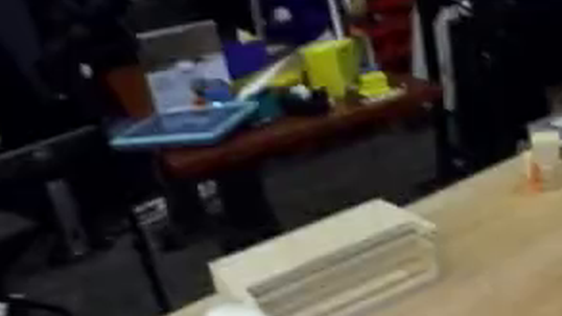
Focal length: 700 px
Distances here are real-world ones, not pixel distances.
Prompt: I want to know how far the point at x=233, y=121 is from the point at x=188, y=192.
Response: 1.4 m.

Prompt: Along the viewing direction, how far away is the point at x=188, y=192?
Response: 3.0 m.

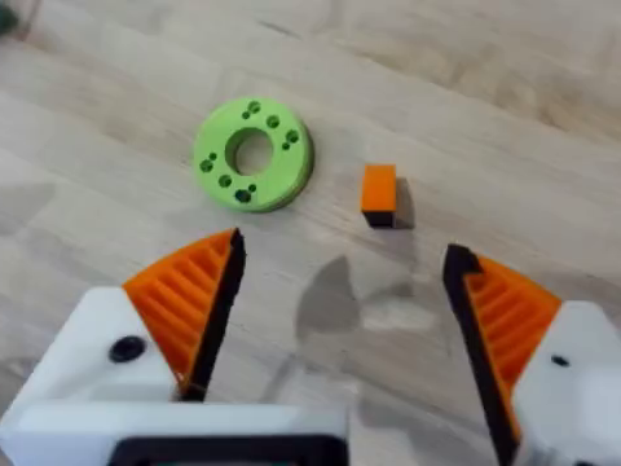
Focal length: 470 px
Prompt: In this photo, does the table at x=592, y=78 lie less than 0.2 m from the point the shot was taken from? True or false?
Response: False.

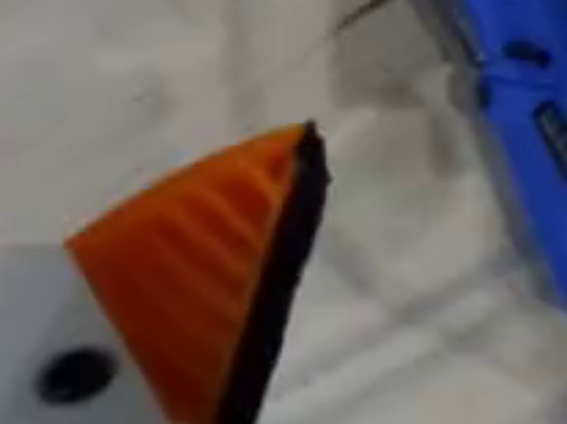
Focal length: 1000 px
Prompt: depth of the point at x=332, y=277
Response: 0.4 m.

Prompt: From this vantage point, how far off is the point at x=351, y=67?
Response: 0.4 m.

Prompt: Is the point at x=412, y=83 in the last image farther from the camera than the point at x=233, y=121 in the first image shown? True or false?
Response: False.

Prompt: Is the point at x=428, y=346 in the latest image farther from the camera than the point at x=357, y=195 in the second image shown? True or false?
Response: True.

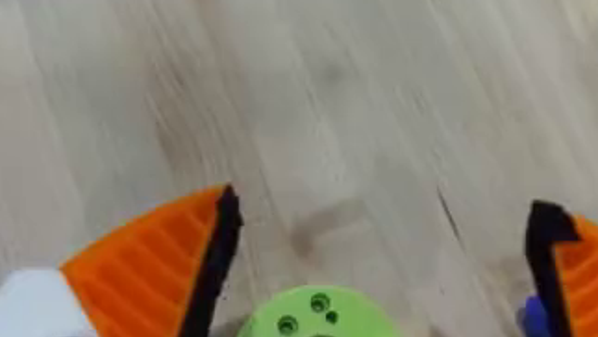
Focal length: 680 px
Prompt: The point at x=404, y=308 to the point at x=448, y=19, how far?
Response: 0.2 m.

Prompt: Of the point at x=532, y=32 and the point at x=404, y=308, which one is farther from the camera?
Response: The point at x=532, y=32.

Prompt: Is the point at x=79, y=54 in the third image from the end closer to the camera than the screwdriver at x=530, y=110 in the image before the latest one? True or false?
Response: False.

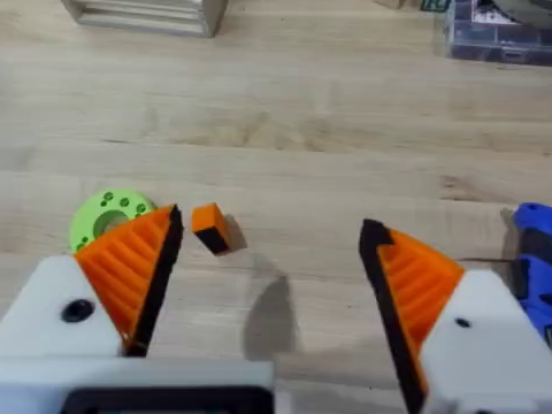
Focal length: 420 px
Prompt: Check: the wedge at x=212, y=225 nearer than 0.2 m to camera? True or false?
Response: False.

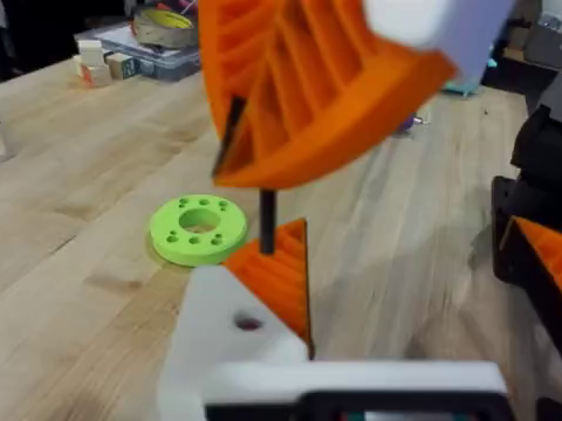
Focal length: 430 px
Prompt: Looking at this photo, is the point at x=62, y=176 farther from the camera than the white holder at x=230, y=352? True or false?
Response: True.

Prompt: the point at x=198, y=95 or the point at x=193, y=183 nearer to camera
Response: The point at x=193, y=183.

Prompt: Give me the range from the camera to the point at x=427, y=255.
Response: 0.4 m.

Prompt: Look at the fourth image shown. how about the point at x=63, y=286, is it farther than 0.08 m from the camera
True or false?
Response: True.

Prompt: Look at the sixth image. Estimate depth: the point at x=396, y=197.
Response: 0.5 m.

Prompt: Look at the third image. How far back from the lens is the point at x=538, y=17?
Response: 0.3 m.

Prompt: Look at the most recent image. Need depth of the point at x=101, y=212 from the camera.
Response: 0.4 m.

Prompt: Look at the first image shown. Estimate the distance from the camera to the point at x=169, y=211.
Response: 3.1 m.

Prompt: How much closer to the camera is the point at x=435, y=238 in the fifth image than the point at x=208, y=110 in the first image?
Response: 1.4 m.

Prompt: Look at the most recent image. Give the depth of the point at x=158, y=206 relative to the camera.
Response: 0.4 m.

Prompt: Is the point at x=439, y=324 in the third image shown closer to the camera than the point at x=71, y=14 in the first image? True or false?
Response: True.

